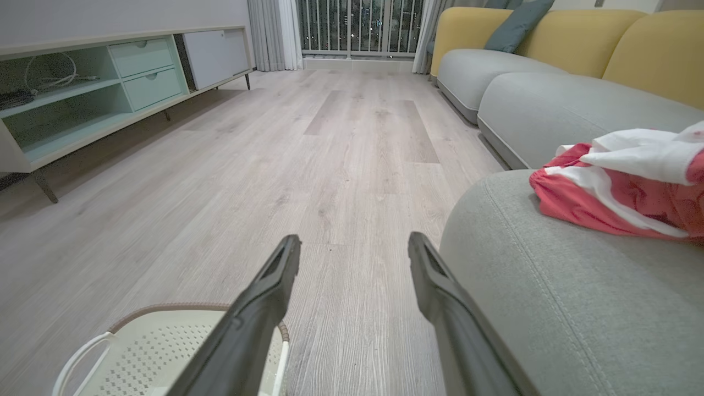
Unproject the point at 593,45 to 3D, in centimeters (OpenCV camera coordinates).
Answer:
(134.7, -85.8, 147.6)

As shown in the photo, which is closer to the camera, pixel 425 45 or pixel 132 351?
pixel 132 351

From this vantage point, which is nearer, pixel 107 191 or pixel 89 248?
pixel 89 248

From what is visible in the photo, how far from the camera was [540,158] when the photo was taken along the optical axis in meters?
0.95

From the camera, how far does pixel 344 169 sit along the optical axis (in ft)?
4.16

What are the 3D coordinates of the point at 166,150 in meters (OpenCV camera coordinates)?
(-0.982, -0.262, 1.455)

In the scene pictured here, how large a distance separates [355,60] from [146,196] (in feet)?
11.30

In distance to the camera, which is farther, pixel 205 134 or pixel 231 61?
pixel 231 61

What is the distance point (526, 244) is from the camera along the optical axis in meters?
0.33

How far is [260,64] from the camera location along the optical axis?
360.0 cm

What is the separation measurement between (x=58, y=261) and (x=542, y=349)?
3.813 ft

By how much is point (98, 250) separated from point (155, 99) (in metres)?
1.01

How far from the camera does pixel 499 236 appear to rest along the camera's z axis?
370 millimetres

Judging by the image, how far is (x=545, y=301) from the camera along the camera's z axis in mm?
272

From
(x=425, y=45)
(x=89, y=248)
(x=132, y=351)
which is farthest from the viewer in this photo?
(x=425, y=45)

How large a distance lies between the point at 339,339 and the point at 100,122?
1.48 meters

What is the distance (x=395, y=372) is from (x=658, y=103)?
3.836 ft

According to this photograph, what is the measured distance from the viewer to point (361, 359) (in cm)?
55.2

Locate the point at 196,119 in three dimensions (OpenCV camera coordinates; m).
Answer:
(-1.076, -0.555, 1.897)

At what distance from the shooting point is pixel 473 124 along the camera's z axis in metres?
1.82

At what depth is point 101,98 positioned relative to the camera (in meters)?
1.31

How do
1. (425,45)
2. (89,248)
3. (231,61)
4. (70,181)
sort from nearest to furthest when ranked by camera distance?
(89,248), (70,181), (231,61), (425,45)

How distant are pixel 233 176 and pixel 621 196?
1.22 meters
